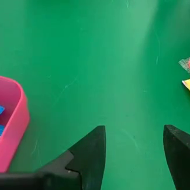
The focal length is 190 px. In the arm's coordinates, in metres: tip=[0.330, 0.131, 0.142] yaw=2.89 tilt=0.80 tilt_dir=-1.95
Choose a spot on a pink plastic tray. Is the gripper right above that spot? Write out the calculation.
Pink plastic tray: pixel (5, 91)
Going straight down, the gripper lands at: (109, 166)
Error right in the picture: about -0.121 m
Error up in the picture: about 0.070 m
Picture right, in the arm's axes = (cos(yaw), sin(yaw)) = (cos(2.89), sin(2.89)) = (-0.969, 0.249)
Picture up, in the arm's axes = (-sin(yaw), cos(yaw)) = (-0.249, -0.969)
Move = error right * picture right + error up * picture up = -0.121 * (-0.969, 0.249) + 0.070 * (-0.249, -0.969) = (0.100, -0.098) m
Goal = tip + move = (0.330, 0.131) + (0.100, -0.098) = (0.430, 0.033) m
Length of the move = sqrt(0.100^2 + (-0.098)^2) = 0.140 m
Lined up (within 0.02 m)? 0.140 >= 0.02, so no
